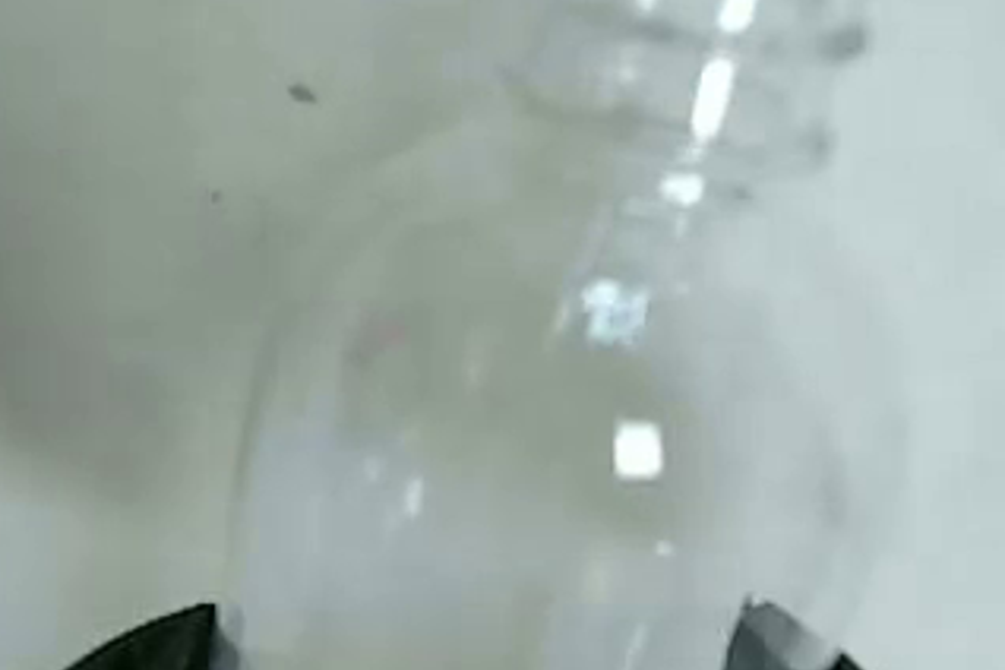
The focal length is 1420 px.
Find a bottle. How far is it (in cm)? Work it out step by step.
Pixel: (567, 440)
Edges: (235, 541), (839, 623)
Size in the image = sqrt((839 - 235)^2 + (623 - 541)^2) = 610 px
True size: about 5.6 cm
Depth = focal length * true size / size in the image = 1420 * 5.6 / 610 = 13.0 cm
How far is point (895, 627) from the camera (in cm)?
13.1
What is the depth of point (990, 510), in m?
0.124
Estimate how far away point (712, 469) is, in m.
0.122
